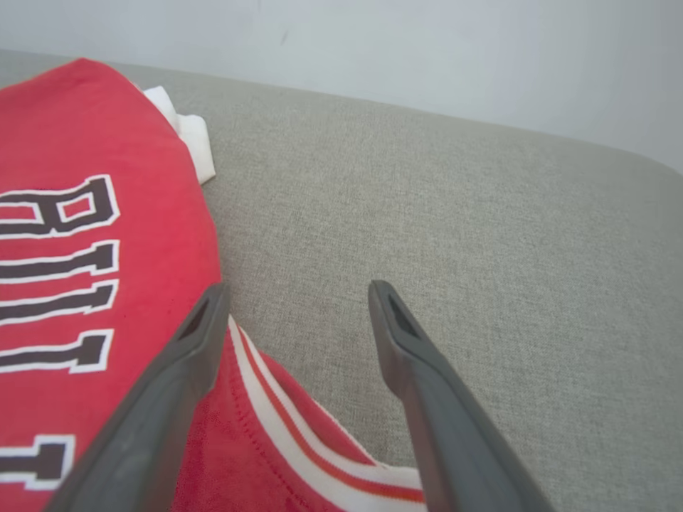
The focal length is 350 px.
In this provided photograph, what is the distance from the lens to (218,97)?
314 mm

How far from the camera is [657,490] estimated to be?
140mm

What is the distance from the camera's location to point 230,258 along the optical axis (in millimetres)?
180

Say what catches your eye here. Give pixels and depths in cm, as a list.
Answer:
- jersey (20, 235): 12.7 cm

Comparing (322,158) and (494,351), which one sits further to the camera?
(322,158)

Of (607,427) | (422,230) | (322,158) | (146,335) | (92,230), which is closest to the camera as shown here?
(146,335)

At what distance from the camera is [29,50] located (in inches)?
19.90

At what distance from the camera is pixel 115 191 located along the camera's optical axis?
5.57 inches

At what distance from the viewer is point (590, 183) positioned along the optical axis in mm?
306

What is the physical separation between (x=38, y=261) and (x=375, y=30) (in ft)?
1.538

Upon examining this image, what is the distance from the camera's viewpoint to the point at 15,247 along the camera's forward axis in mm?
124

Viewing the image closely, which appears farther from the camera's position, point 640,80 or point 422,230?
point 640,80

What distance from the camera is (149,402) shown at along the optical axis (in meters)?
0.063

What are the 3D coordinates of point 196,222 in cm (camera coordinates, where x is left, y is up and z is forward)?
(5.9, 1.4, 13.7)

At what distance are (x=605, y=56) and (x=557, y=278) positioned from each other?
1.304 ft

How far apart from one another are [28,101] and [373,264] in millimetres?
200

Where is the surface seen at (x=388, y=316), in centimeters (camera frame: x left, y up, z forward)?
(-1.3, -1.7, 9.5)

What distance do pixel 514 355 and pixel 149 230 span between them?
17.4 cm
